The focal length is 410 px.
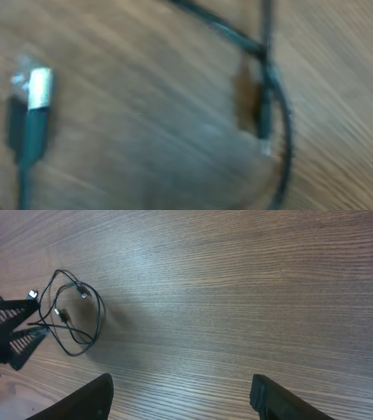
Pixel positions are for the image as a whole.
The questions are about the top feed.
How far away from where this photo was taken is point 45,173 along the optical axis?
0.461ft

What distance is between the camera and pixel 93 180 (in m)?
0.148

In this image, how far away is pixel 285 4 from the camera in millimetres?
154

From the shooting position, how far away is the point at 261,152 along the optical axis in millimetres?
174

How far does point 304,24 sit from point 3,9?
10.8 cm

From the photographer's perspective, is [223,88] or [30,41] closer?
[30,41]

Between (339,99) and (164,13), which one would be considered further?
(339,99)

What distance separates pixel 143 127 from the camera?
0.488 feet

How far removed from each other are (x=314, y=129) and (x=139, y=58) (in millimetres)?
89

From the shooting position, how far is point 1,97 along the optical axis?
0.416 ft

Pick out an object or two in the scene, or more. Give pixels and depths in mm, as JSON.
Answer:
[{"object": "silvery plug", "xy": [33, 89], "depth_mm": 129}]

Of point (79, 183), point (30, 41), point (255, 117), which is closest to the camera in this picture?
point (30, 41)

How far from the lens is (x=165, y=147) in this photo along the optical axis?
0.155m

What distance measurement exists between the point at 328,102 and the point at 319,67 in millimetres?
19

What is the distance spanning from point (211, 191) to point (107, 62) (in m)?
0.071

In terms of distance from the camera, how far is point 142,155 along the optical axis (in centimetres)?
15.2

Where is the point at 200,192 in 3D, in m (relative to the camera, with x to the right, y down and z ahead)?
(0.006, 0.036, 0.168)

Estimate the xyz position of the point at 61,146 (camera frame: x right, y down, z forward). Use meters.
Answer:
(-0.042, 0.014, 0.139)
